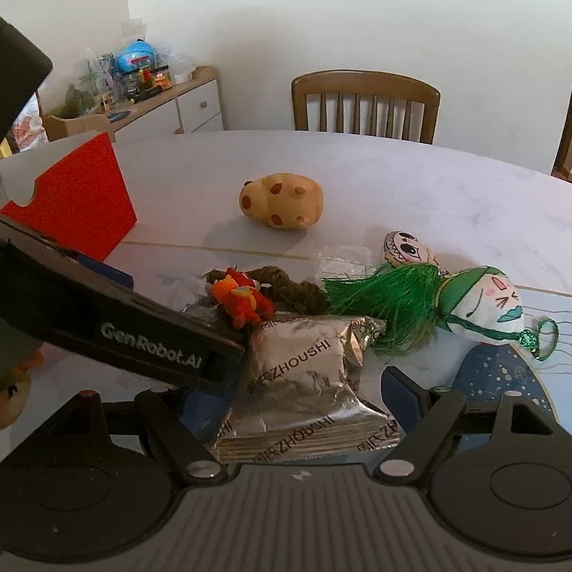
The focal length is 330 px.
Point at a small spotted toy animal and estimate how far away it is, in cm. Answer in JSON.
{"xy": [280, 199], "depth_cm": 25.8}
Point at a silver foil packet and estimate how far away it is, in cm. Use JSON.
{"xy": [298, 406], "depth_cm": 14.5}
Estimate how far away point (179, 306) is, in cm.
23.2
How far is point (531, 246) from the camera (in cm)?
26.7
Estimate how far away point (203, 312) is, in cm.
18.8
